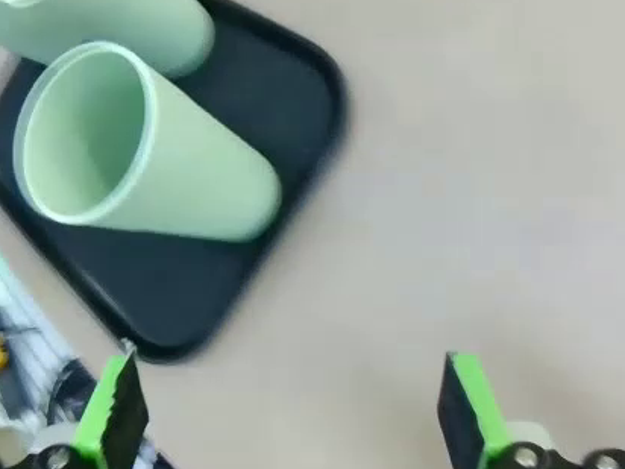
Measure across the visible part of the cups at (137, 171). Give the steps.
True span: about 7.8 cm
Opposite edges: (95, 227), (192, 100)
Span in the image = sqrt((192 - 95)^2 + (227 - 100)^2) = 160 px
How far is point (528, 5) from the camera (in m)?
0.33
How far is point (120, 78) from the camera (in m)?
0.28
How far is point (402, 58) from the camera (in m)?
0.36
